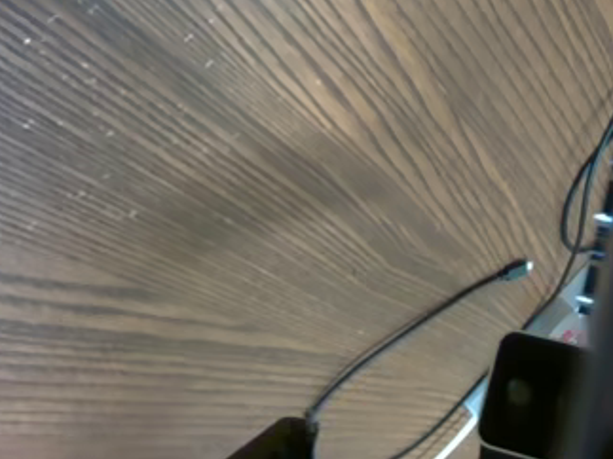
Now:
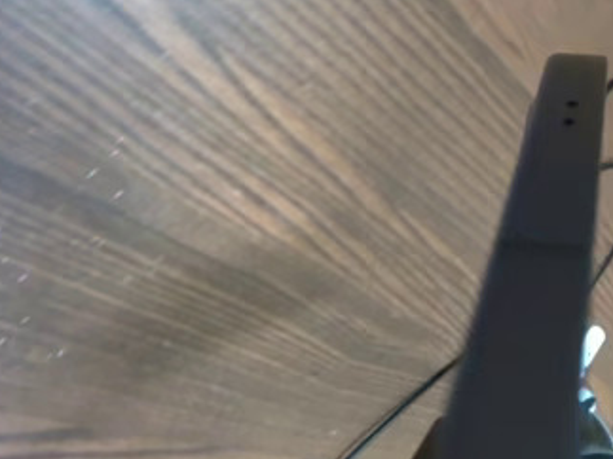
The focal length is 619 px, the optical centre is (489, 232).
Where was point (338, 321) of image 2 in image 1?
[385, 225]
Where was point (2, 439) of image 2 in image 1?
[70, 287]
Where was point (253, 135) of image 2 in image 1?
[343, 24]
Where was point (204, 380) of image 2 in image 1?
[255, 261]
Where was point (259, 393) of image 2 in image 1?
[301, 283]
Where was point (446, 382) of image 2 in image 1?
[471, 300]
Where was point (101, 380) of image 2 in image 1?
[164, 246]
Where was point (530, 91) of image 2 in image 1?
[608, 24]
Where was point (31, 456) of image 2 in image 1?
[92, 308]
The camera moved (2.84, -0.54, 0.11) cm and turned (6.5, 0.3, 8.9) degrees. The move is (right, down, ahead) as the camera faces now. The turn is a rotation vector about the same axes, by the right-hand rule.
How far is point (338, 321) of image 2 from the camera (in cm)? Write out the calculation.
Same point in image 1: (385, 225)
Lens distortion: small
Without the rotation = (385, 225) rotated by (-6.5, -0.3, -8.9) degrees = (387, 312)
Shift in x = 387 - 338 = 49 px
Pixels from centre = 387 - 489 = -102 px
Depth = (focal length * move right - pixels from centre * move ahead) / shift = (619 * 2.84 - (-102) * 0.11) / 49 = (1757.96 - (-11.22)) / 49 = 1769.18 / 49 = 36.1 cm
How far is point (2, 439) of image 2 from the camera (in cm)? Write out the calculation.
Same point in image 1: (70, 287)
Lens distortion: too large to triangulate
Estimated depth: about 24.0 cm
